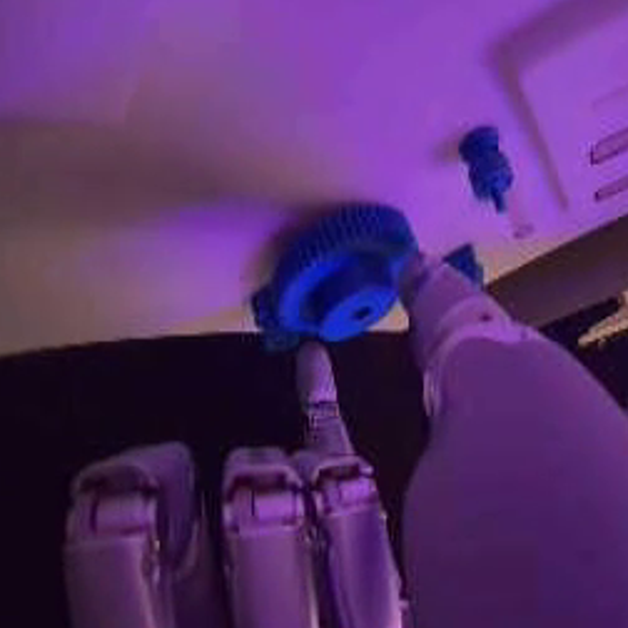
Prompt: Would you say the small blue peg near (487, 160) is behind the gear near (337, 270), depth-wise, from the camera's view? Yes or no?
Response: no

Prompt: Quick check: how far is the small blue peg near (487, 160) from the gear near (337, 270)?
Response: Somewhere around 6.3 cm.

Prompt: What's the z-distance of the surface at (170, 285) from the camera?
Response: Its depth is about 14.1 cm.

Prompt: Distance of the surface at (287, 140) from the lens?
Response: Maybe 9.4 cm.

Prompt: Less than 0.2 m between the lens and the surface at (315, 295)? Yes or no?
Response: yes

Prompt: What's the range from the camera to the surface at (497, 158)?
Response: Its depth is about 9.6 cm.

